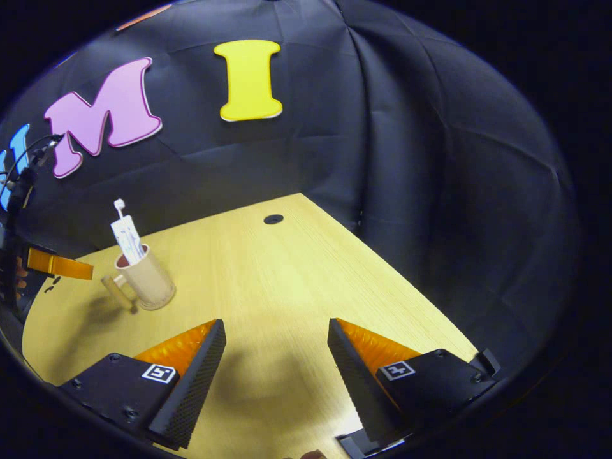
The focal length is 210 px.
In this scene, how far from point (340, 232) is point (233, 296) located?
271 mm

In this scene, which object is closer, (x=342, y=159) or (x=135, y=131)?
(x=135, y=131)

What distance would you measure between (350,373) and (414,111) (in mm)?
624

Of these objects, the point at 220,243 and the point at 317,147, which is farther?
the point at 317,147

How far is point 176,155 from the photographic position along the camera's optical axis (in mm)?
428

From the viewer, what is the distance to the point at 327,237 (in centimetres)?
44.4

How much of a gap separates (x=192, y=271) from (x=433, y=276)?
0.647 m

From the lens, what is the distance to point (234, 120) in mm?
443

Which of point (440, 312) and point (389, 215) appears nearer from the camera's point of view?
point (440, 312)

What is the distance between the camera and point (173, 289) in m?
0.317

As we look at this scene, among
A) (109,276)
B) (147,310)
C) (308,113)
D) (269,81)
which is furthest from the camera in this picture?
(308,113)

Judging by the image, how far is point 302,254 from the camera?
15.79 inches

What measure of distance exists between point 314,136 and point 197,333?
0.615 metres

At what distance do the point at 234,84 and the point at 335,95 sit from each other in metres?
0.293

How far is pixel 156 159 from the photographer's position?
403 mm

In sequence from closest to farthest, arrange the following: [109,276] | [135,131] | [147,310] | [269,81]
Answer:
1. [109,276]
2. [147,310]
3. [135,131]
4. [269,81]

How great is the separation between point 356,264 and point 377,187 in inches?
13.61

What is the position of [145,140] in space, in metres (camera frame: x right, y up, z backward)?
(-0.390, 0.265, -0.351)

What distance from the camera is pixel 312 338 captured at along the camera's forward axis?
0.766 ft

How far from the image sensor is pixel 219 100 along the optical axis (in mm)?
388

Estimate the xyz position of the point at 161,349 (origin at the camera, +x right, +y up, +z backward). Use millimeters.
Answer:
(-80, -80, -77)

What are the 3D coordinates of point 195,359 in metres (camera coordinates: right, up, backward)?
(-0.056, -0.079, -0.077)

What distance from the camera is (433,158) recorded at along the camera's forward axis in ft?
1.442
